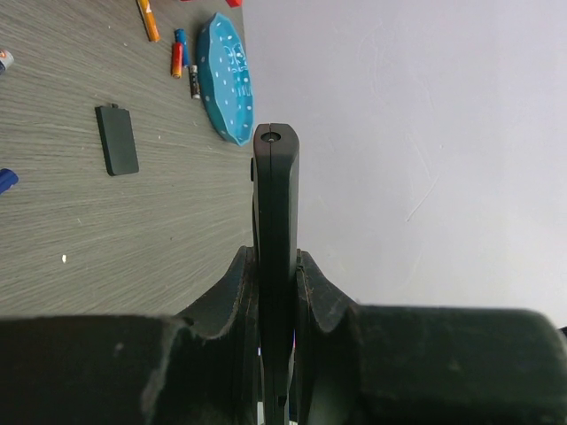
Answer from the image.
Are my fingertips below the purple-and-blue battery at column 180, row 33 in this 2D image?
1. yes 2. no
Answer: 1. yes
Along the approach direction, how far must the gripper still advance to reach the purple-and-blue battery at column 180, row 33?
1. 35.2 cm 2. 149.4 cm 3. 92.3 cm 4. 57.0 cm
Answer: 1. 35.2 cm
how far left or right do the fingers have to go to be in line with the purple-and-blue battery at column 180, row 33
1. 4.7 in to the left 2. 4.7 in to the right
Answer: 1. 4.7 in to the left
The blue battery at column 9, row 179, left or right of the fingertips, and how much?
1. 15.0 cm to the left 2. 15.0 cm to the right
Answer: 1. 15.0 cm to the left
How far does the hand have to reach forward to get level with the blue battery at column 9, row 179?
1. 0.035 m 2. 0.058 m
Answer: 2. 0.058 m
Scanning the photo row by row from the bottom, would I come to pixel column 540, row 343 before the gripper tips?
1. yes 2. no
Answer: 1. yes
